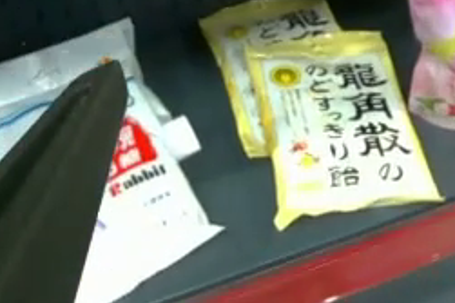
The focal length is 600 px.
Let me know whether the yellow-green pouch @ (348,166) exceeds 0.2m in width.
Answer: no
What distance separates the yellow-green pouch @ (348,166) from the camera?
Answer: 0.47m
